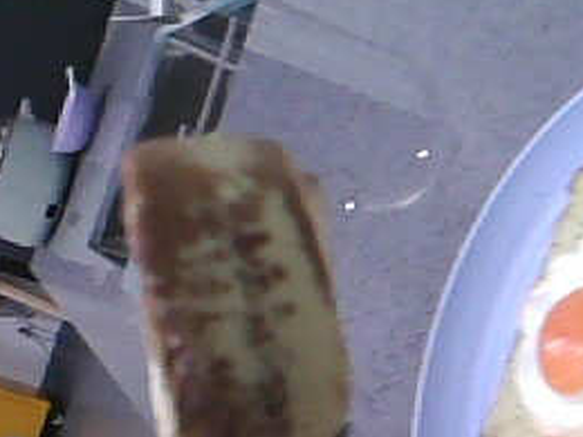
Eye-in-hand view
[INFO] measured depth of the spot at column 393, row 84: 69.0 cm
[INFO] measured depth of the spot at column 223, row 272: 10.5 cm
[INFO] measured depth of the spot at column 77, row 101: 187.5 cm
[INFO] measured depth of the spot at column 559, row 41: 52.1 cm
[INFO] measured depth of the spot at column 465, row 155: 56.9 cm
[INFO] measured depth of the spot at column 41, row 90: 208.4 cm
